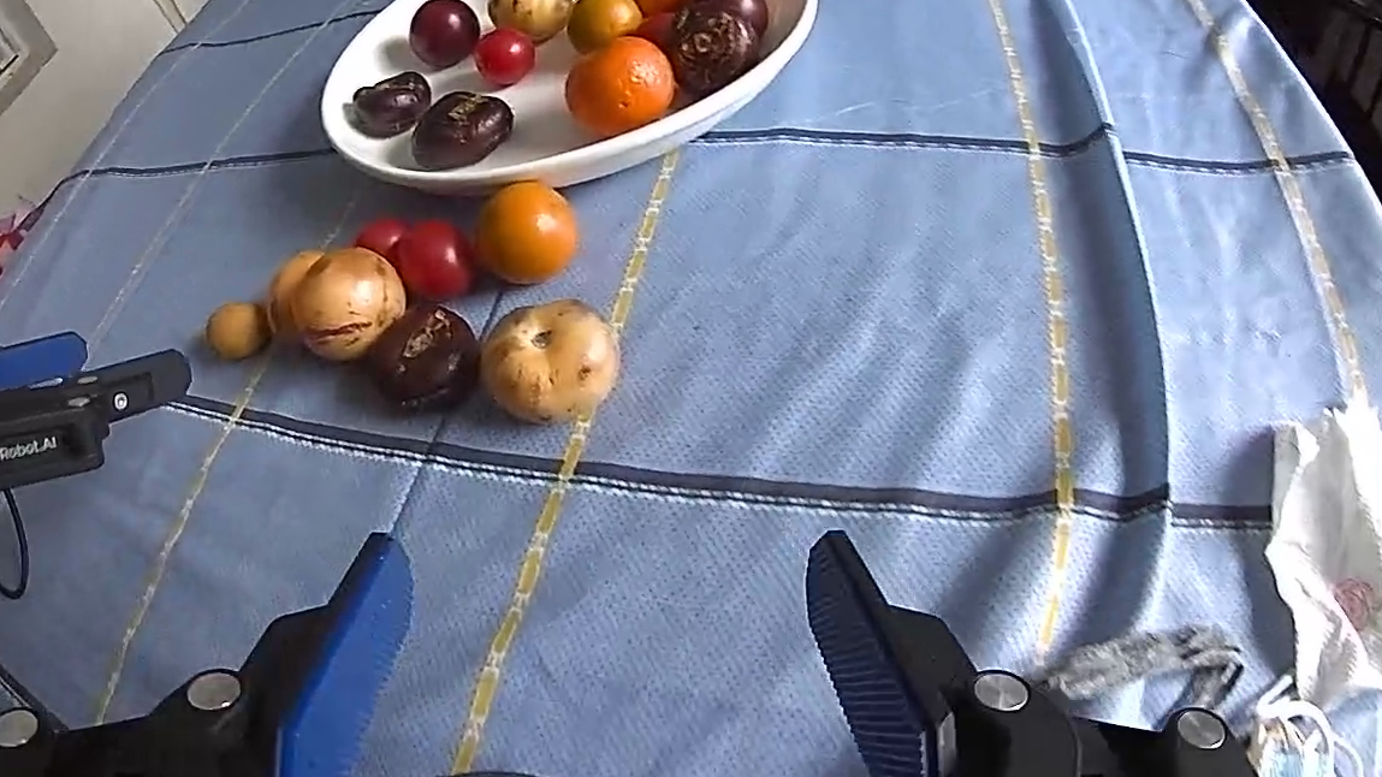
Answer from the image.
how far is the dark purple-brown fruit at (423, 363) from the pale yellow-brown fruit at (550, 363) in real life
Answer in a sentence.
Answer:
That's roughly 5.1 cm.
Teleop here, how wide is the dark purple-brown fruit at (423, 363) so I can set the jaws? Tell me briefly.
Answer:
About 3.9 cm.
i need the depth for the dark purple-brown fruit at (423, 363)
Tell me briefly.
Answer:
25.4 cm or so.
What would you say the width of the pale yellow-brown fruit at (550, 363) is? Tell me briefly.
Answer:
The pale yellow-brown fruit at (550, 363): about 4.4 cm.
